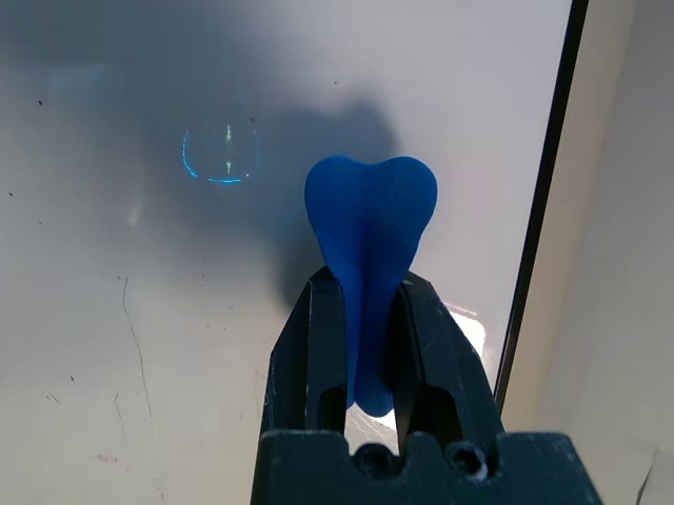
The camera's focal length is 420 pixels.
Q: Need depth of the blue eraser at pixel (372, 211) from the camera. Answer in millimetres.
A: Estimated at 106 mm.
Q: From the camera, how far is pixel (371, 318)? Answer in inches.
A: It's about 4.3 in away.
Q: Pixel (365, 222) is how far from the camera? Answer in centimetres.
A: About 10.7 cm from the camera.
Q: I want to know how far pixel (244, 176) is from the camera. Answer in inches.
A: That's 5.0 in.
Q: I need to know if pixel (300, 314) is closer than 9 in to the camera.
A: yep
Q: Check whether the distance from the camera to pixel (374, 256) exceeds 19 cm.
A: nope
